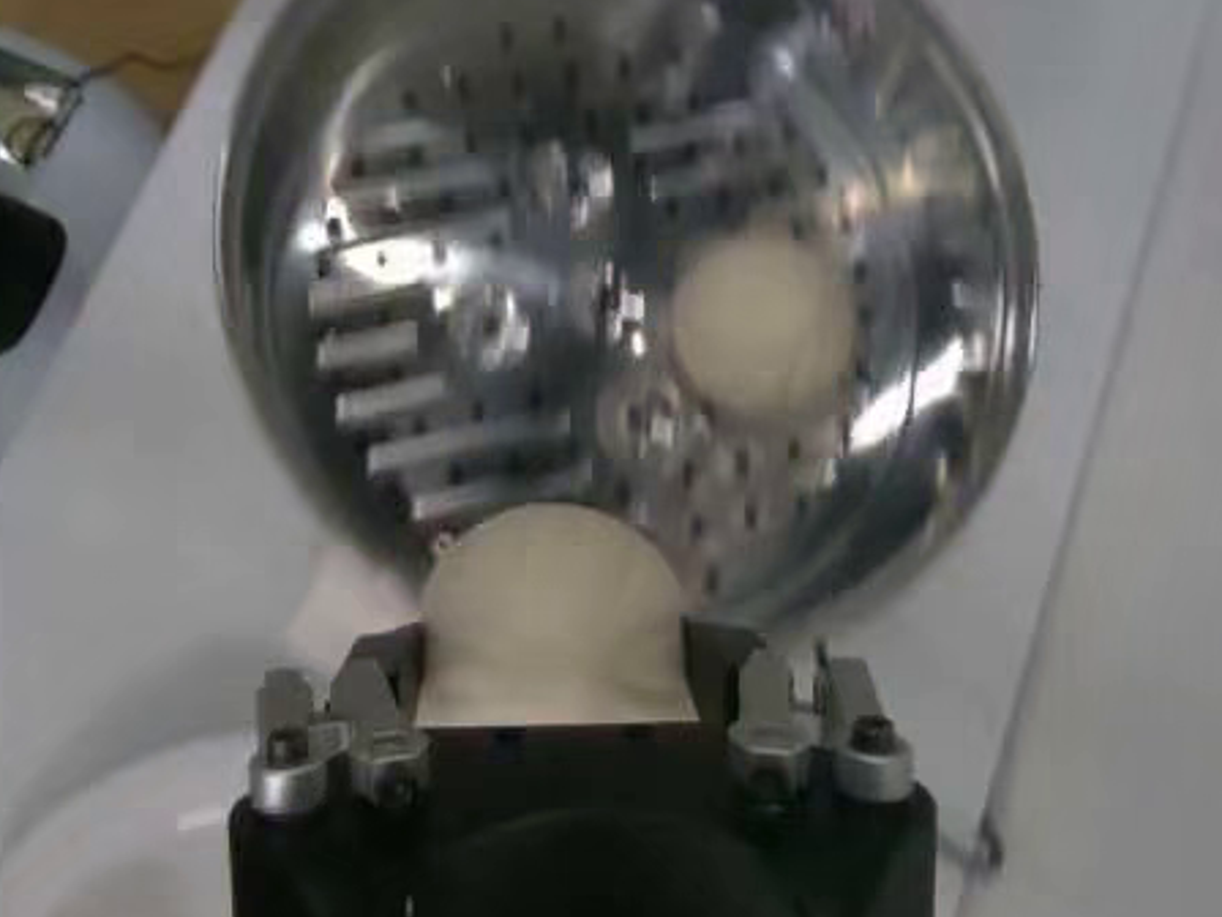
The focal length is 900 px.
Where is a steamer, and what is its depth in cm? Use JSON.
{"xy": [473, 263], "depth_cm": 38.0}
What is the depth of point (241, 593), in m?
0.49
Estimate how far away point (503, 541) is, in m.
0.24
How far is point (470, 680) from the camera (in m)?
0.23
